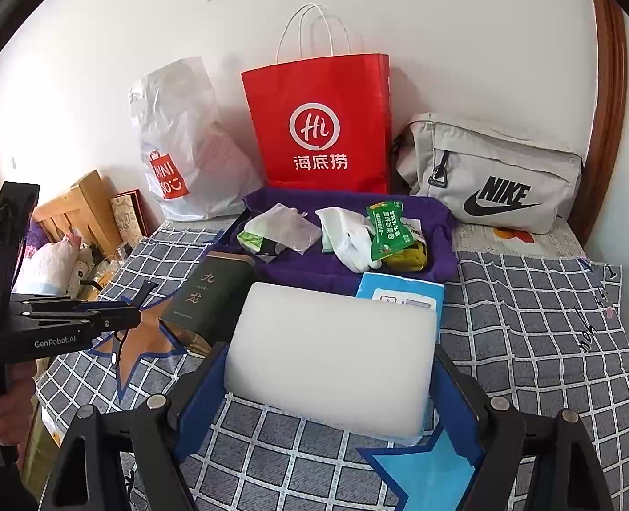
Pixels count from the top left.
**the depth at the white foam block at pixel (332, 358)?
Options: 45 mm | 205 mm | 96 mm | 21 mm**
96 mm

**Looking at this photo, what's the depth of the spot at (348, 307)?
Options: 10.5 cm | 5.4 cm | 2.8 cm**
10.5 cm

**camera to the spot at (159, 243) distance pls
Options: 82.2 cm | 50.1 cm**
50.1 cm

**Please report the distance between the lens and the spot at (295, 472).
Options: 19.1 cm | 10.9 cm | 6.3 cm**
19.1 cm

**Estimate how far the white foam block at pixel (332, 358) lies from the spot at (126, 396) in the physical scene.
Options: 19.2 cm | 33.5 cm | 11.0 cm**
33.5 cm

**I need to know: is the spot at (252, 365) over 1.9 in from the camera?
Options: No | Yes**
Yes

